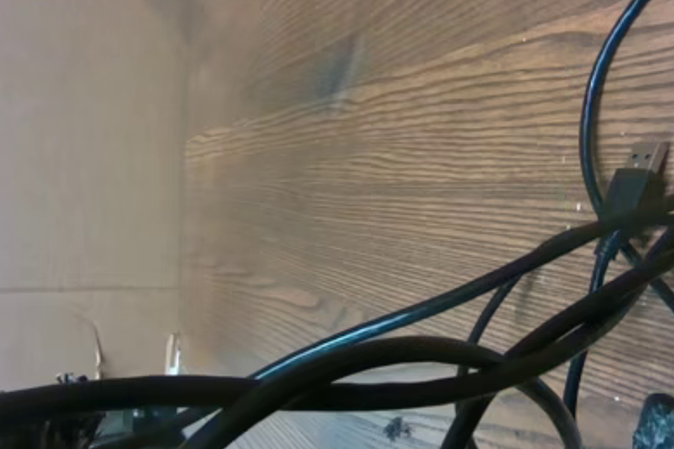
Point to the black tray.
not in frame
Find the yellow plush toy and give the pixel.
not in this picture
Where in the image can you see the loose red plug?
not in the image
